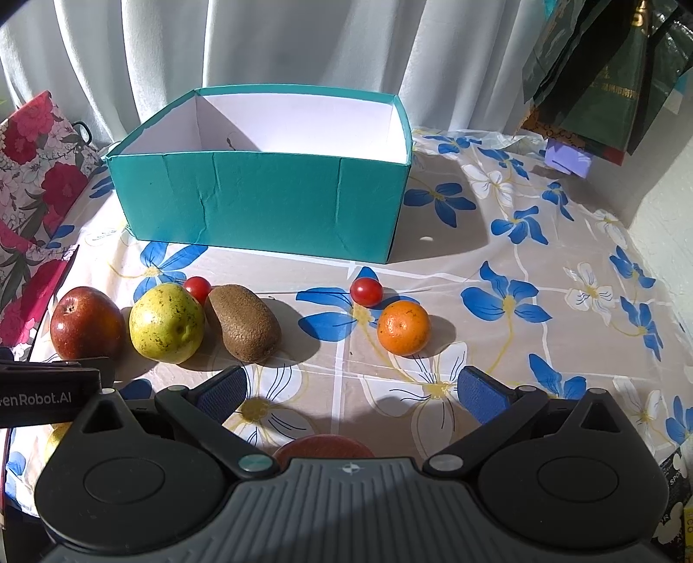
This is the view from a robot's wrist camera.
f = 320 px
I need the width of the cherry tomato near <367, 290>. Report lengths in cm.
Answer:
2.8 cm.
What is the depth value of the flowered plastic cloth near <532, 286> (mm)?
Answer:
319 mm.
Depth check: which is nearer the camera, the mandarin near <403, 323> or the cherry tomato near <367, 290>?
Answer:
The mandarin.
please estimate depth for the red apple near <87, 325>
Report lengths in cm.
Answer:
18.4 cm.
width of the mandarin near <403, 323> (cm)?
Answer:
4.0 cm.
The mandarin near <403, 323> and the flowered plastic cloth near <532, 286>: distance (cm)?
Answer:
18.8 cm.
